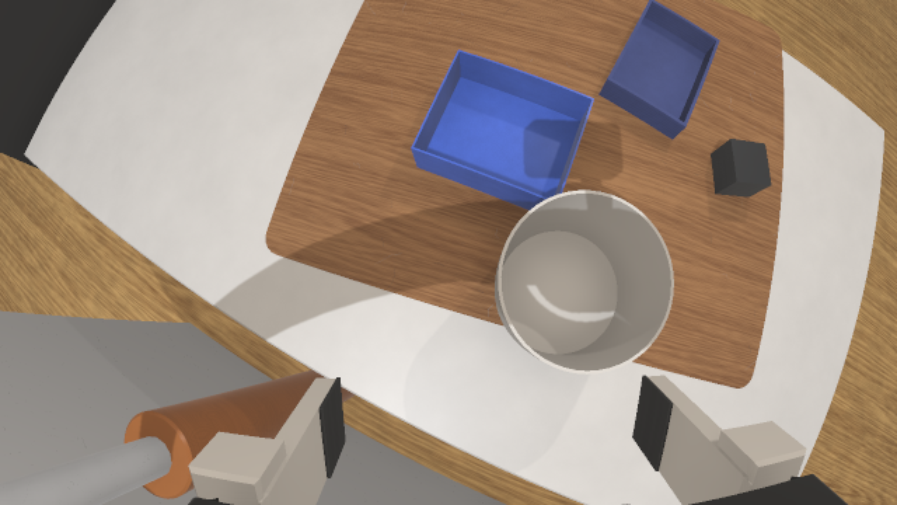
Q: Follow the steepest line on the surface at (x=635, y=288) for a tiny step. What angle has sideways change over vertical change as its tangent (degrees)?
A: 3°
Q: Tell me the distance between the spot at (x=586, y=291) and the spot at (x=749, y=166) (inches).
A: 7.5 inches
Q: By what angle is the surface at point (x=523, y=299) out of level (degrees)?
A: 0°
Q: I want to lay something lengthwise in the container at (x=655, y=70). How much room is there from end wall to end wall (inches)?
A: 4.6 inches
